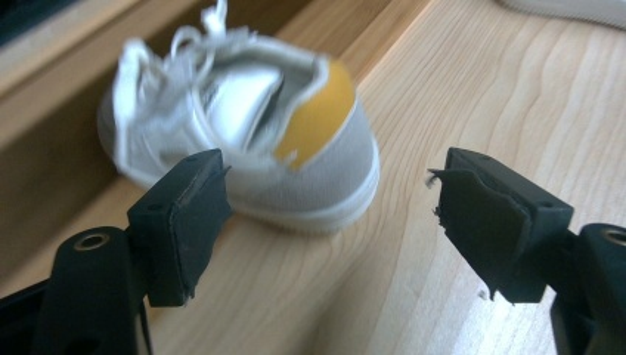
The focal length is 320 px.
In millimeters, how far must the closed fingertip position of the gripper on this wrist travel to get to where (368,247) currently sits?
61

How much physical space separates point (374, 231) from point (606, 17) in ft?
0.744

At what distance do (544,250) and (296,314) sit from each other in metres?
0.111

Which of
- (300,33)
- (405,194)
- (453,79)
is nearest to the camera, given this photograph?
(405,194)

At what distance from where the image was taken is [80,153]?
203 mm

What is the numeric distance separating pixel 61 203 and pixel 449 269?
0.220 meters

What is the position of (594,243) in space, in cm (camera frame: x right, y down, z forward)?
(5.7, 1.3, 6.4)

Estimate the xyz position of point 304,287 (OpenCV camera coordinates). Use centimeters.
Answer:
(-0.3, 5.4, 15.6)

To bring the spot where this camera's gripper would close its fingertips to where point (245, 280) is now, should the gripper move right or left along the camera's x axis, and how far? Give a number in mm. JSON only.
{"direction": "left", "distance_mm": 44}

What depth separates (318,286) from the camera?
0.513 feet

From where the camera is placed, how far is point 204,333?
15.1 centimetres

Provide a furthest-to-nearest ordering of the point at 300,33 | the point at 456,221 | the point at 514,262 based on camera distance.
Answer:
the point at 300,33, the point at 456,221, the point at 514,262

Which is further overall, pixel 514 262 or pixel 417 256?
pixel 417 256

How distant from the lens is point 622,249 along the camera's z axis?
6.1cm

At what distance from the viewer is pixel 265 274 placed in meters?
0.161

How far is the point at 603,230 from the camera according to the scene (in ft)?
0.219

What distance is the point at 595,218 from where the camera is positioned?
0.527ft

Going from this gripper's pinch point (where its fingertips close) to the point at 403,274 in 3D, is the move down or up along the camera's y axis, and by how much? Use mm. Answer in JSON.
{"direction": "down", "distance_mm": 41}

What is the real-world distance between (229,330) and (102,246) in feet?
0.339

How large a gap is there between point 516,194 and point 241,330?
0.428 feet

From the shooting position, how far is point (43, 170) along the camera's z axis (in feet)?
0.653

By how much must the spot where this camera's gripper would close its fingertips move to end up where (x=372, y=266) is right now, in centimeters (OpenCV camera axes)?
(2.0, 3.8, 4.6)

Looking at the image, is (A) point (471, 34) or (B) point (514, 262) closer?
(B) point (514, 262)

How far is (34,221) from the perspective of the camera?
0.183 metres

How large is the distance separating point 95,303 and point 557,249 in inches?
3.62

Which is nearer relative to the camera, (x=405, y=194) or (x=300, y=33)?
(x=405, y=194)

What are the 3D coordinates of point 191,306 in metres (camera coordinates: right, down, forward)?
(-0.059, 0.064, 0.156)
